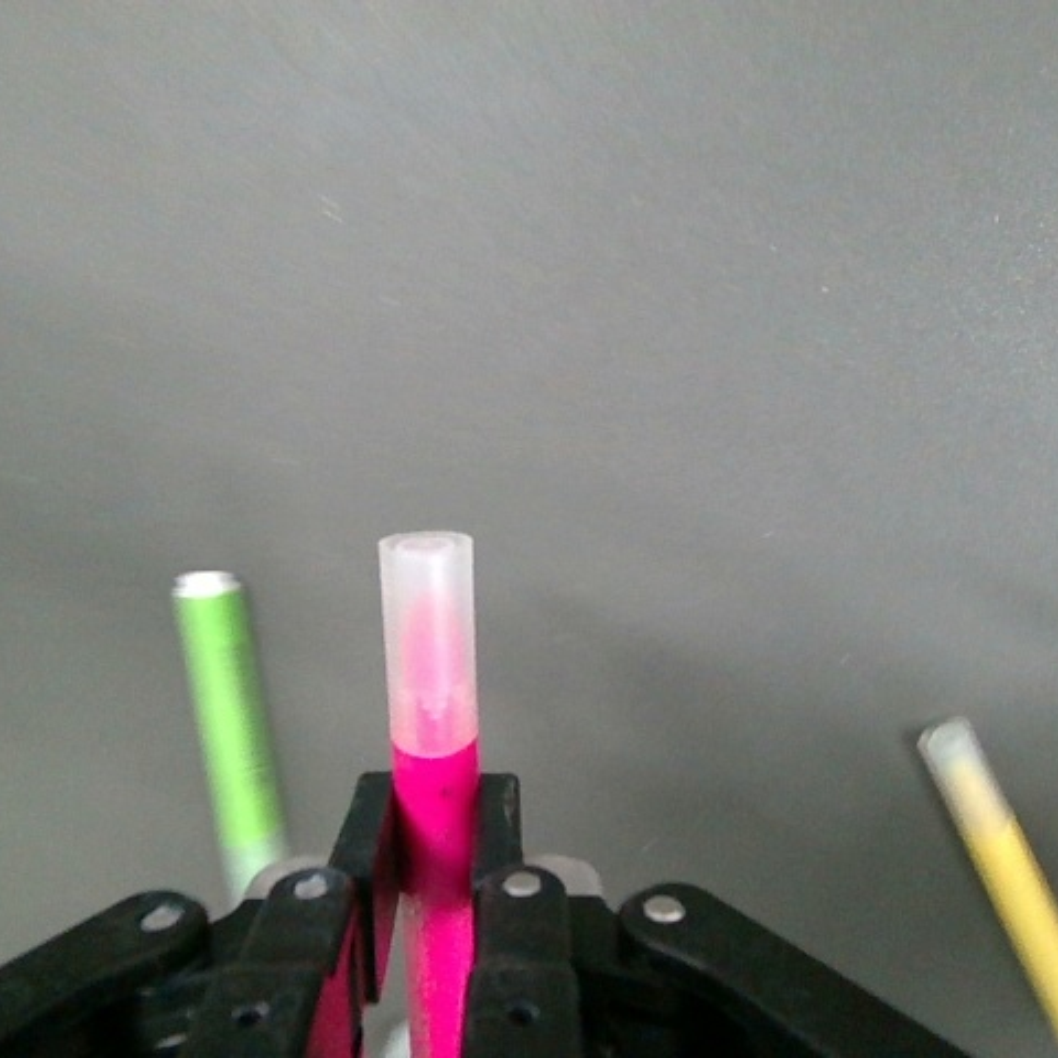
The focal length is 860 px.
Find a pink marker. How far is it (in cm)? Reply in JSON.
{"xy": [426, 567], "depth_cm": 13.7}
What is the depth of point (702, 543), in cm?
26.8
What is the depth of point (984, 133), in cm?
23.3
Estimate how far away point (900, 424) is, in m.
0.253
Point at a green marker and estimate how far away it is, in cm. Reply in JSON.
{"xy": [210, 607], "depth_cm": 28.0}
